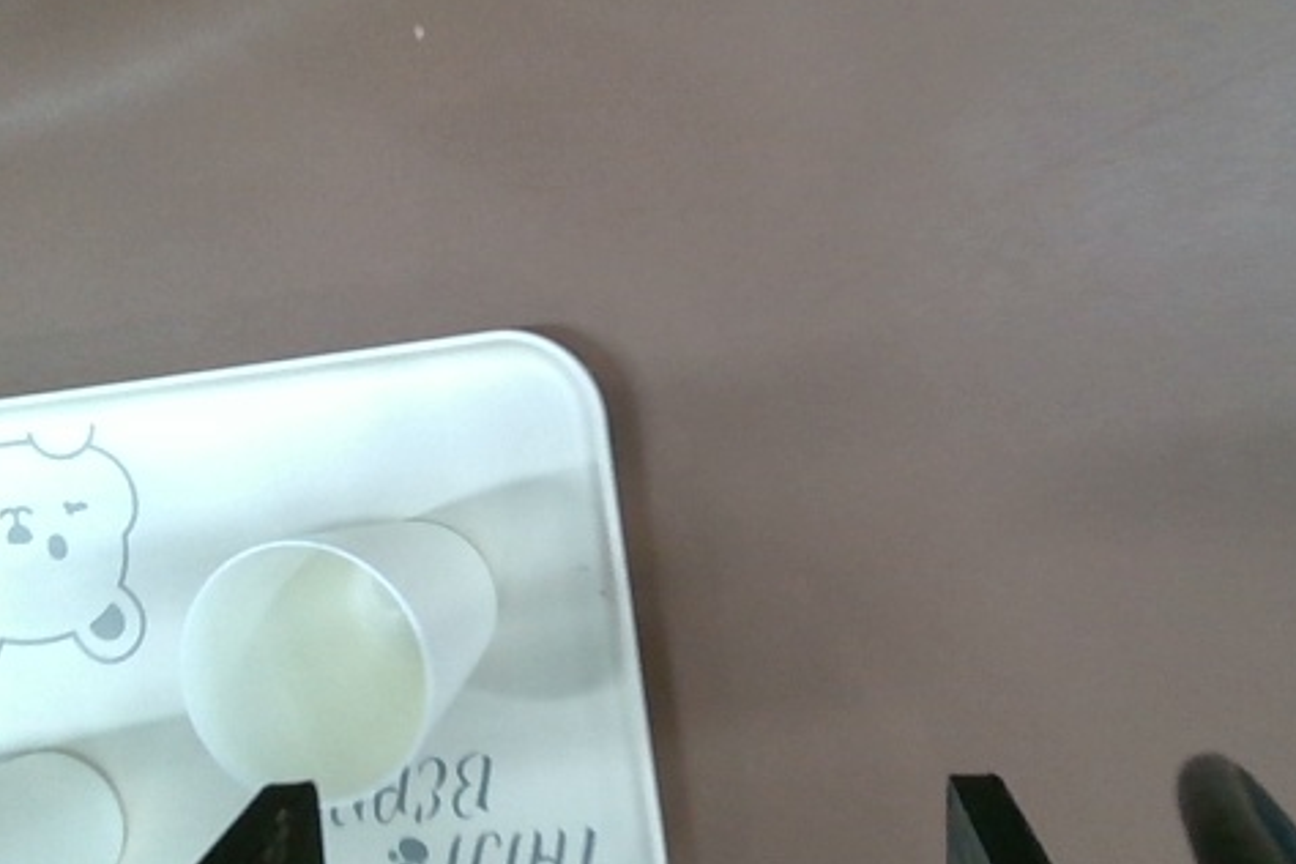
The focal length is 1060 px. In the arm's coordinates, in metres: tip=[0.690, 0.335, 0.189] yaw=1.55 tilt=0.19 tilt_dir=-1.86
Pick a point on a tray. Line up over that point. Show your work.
Tray: pixel (25, 542)
Spot straight below the gripper: (769, 547)
Error right in the image ≈ -0.282 m
Error up in the image ≈ -0.004 m
Image right, in the arm's axes = (cos(yaw), sin(yaw)) = (cos(1.55), sin(1.55)) = (0.021, 1.000)
Image up, in the arm's axes = (-sin(yaw), cos(yaw)) = (-1.000, 0.021)
Move = error right × image right + error up × image up = -0.282 × (0.021, 1.000) + (-0.004) × (-1.000, 0.021) = (-0.002, -0.282) m
New position = tip + move = (0.690, 0.335) + (-0.002, -0.282) = (0.688, 0.053) m
Distance to move = √((-0.002)² + (-0.282)²) = 0.282 m
Already lined up (within 0.02 m)? 0.282 ≥ 0.02, so no
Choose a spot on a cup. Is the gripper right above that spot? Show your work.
Cup: pixel (329, 643)
Spot straight below the gripper: (769, 547)
Error right in the image ≈ -0.148 m
Error up in the image ≈ -0.032 m
Image right, in the arm's axes = (cos(yaw), sin(yaw)) = (cos(1.55), sin(1.55)) = (0.021, 1.000)
Image up, in the arm's axes = (-sin(yaw), cos(yaw)) = (-1.000, 0.021)
Move = error right × image right + error up × image up = -0.148 × (0.021, 1.000) + (-0.032) × (-1.000, 0.021) = (0.029, -0.149) m
New position = tip + move = (0.690, 0.335) + (0.029, -0.149) = (0.719, 0.186) m
Distance to move = √(0.029² + (-0.149)²) = 0.152 m
Lined up (within 0.02 m)? 0.152 ≥ 0.02, so no
